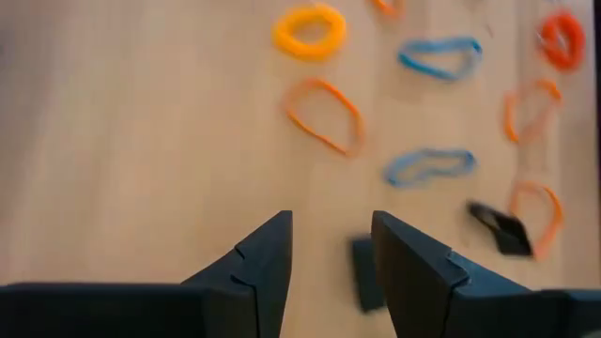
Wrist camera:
Depth estimate for the small black clip, please. In centimeters, please. A rough figure will do.
22
What is the lateral distance, with direction, from the gripper tips to the small black clip? In centimeters, please. A rough figure will do. Use signs: + is right.
3
Homework: in the wrist camera image, how far above or below the gripper axis is the small black clip? In centimeters, please. A rough figure will do. Positive means up.
-9
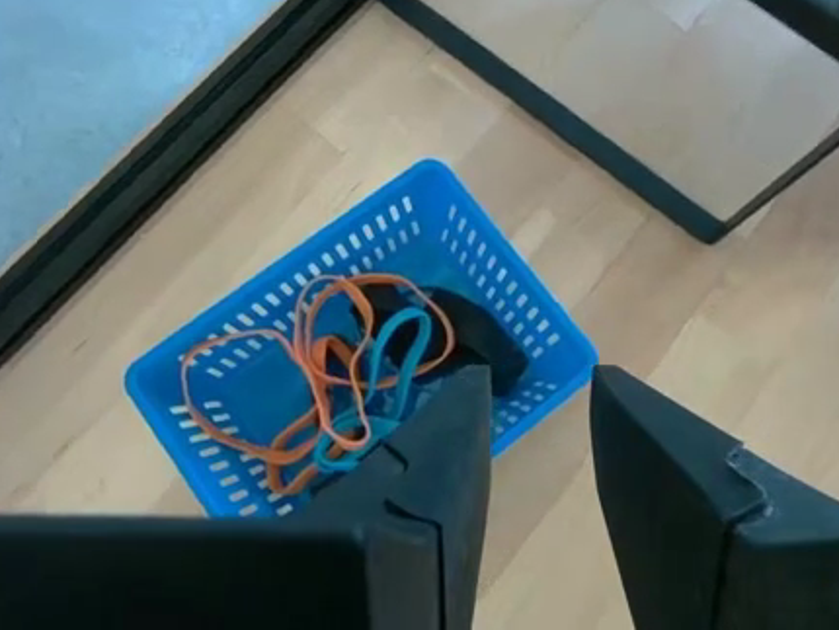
Depth estimate for the blue tray at [250, 367], please. In centimeters, please. A rough figure will do.
29
What is the lateral distance, with direction, from the gripper tips to the blue tray at [250, 367]? In centimeters, please. A rough figure will do. Use signs: + is right.
-12
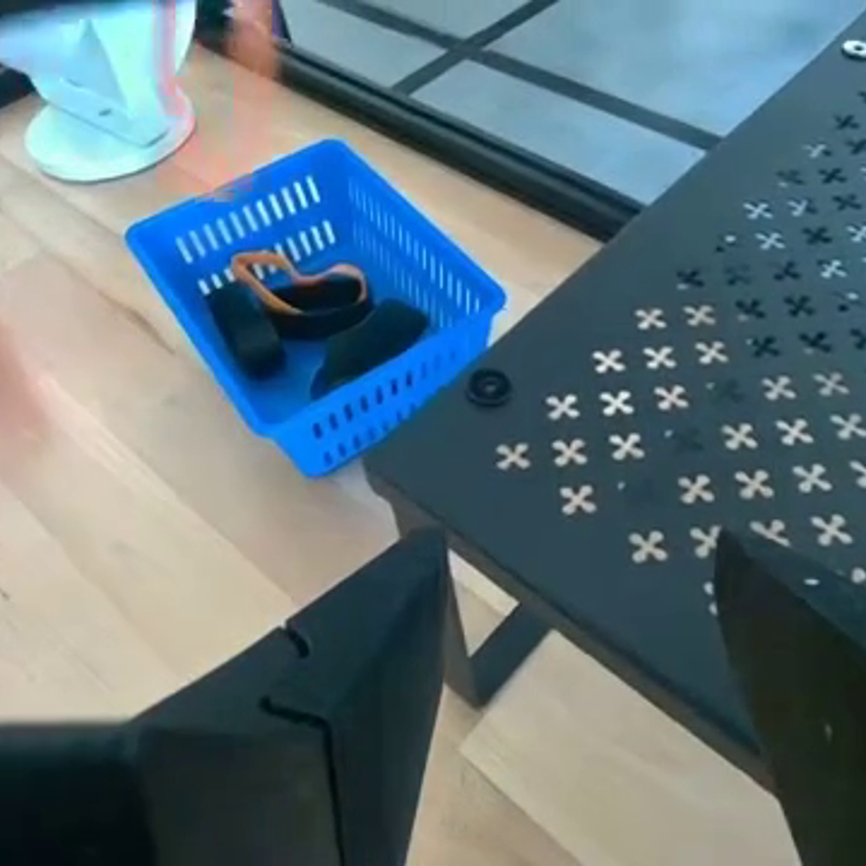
Depth estimate for the blue tray at [318, 304], please. In centimeters, please. A rough figure will do.
38
What is the lateral distance, with direction, from the gripper tips to the blue tray at [318, 304]? In centimeters, please. A rough figure will do. Positive means right.
-11
